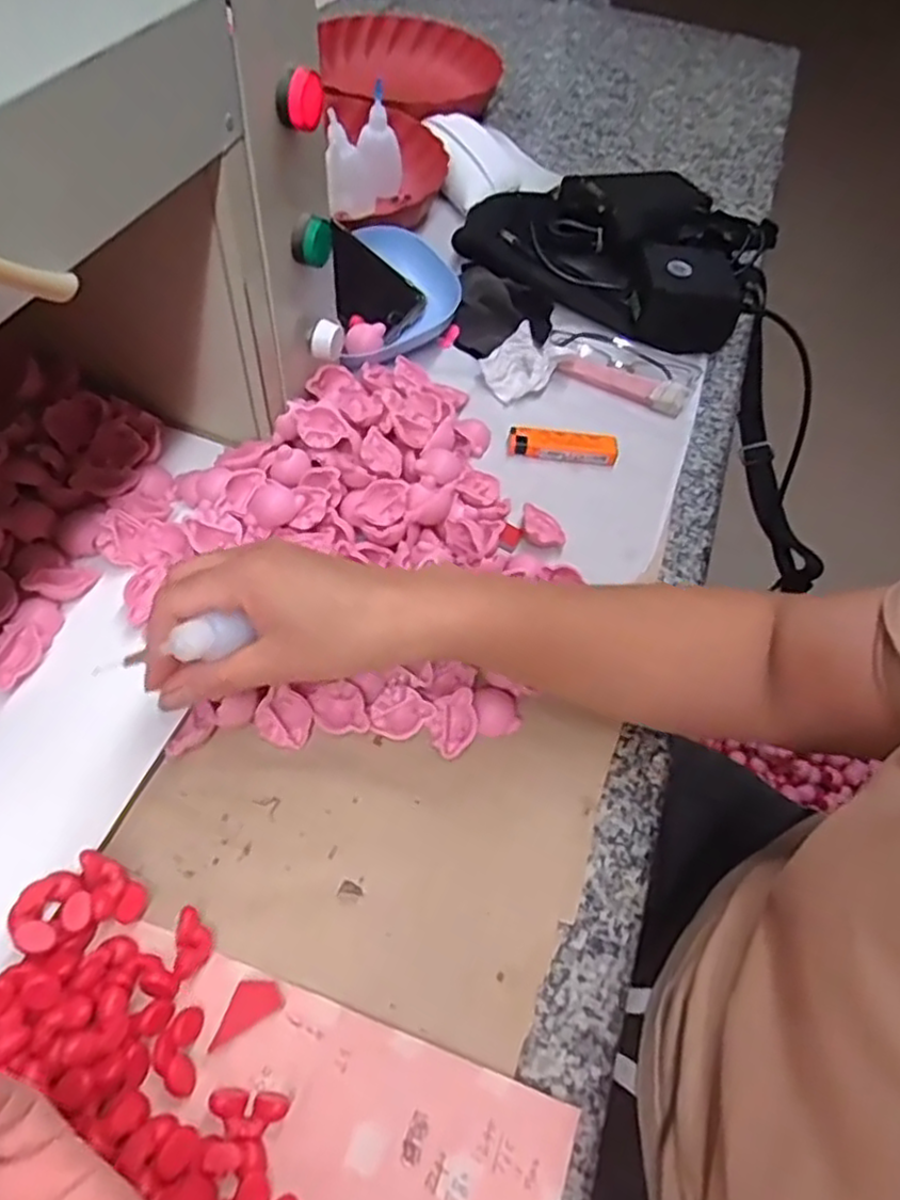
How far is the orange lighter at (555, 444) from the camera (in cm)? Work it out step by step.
Opposite edges: (507, 439), (618, 452)
Actual size ≈ 8.5 cm
Size in the image = √((618 − 507)² + (452 − 439)²) = 112 px
Focal length ≈ 730 px
Distance = focal length × actual size ÷ size in the image = 730 × 8.5 ÷ 112 = 55.4 cm
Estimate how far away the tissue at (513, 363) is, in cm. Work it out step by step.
Opposite edges: (497, 401), (556, 348)
Actual size ≈ 6.4 cm
Size in the image = √((556 − 497)² + (401 − 348)²) = 79 px
Distance = focal length × actual size ÷ size in the image = 730 × 6.4 ÷ 79 = 59.1 cm
